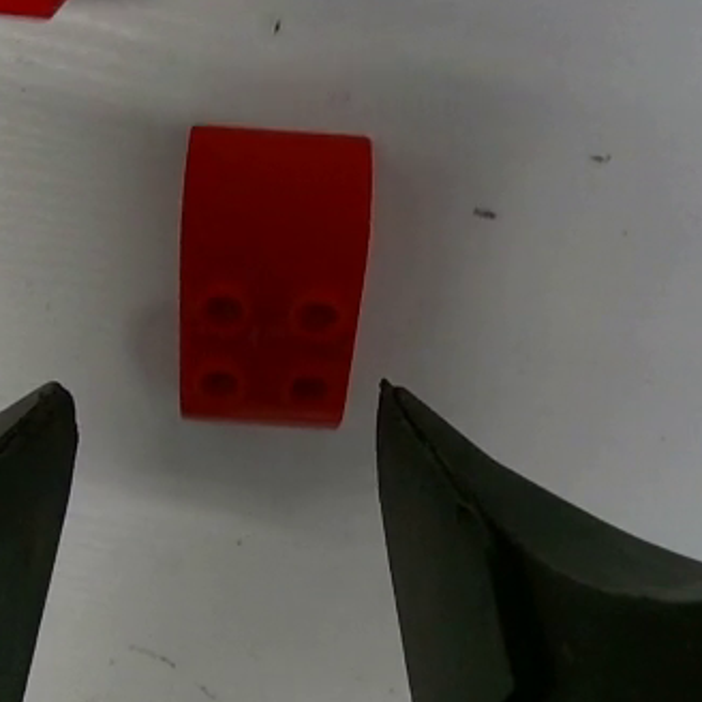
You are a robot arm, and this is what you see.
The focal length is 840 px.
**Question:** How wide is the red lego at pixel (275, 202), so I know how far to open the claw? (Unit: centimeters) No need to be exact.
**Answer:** Roughly 3 cm

